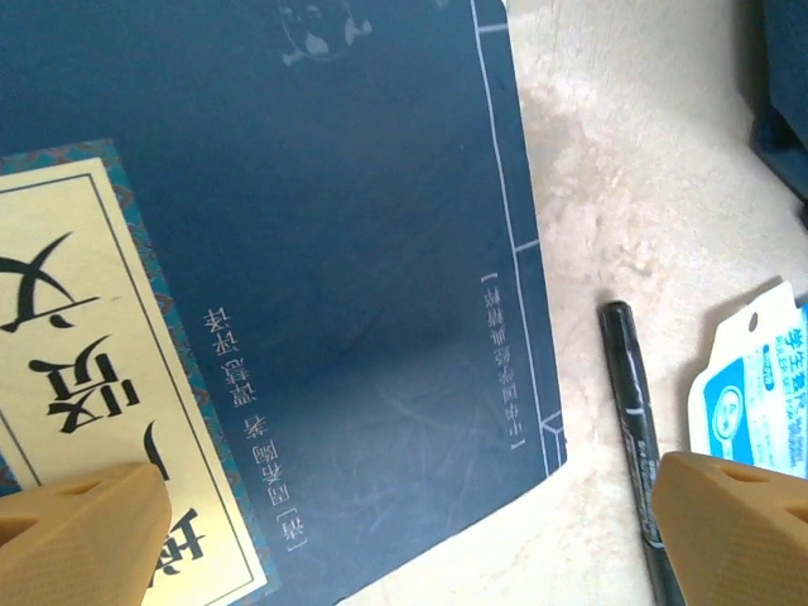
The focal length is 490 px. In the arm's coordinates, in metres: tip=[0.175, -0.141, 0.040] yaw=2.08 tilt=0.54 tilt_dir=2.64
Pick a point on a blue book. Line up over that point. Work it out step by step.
Blue book: at (342, 253)
Spot straight below the gripper: (365, 440)
Error right in the picture ≈ -0.005 m
Error up in the picture ≈ 0.043 m
Picture right, in the arm's axes = (cos(yaw), sin(yaw)) = (cos(2.08), sin(2.08)) = (-0.487, 0.873)
Picture up, in the arm's axes = (-sin(yaw), cos(yaw)) = (-0.873, -0.487)
Move = error right × picture right + error up × picture up = -0.005 × (-0.487, 0.873) + 0.043 × (-0.873, -0.487) = (-0.035, -0.025) m
Target = tip + move = (0.175, -0.141) + (-0.035, -0.025) = (0.140, -0.166) m
Length of the move = √((-0.035)² + (-0.025)²) = 0.043 m
Lined up to begin with (within 0.02 m)? 0.043 ≥ 0.02, so no
